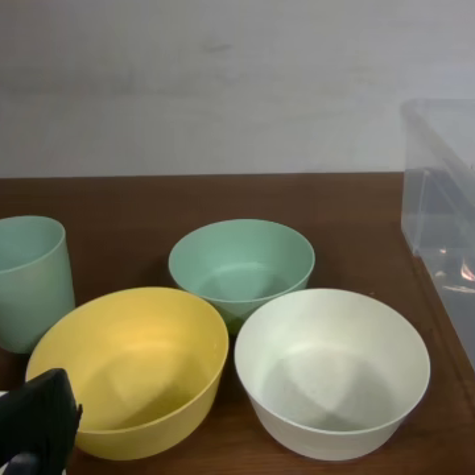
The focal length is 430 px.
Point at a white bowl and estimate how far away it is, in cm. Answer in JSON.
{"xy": [331, 358], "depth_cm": 31.8}
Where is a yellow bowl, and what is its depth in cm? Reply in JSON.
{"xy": [139, 343], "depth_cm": 32.2}
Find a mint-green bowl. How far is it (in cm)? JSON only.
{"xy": [244, 259], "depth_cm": 41.6}
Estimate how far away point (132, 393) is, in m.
0.29
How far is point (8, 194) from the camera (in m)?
0.56
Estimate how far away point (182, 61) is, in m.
0.54
